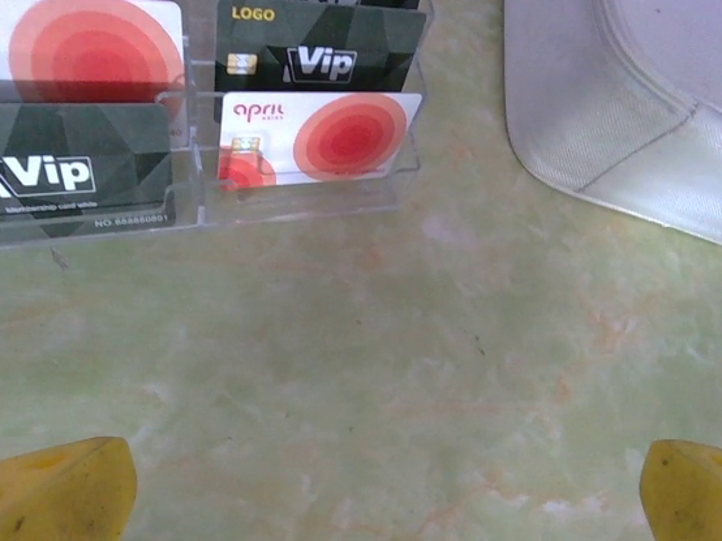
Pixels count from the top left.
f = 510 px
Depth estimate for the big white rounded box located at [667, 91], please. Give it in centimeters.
23.3
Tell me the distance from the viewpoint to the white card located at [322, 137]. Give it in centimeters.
22.5
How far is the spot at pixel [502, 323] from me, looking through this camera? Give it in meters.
0.266
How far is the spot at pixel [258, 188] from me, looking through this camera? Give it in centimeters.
24.1
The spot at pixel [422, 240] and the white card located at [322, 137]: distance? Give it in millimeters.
76
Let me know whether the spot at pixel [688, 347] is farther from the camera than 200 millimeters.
Yes.
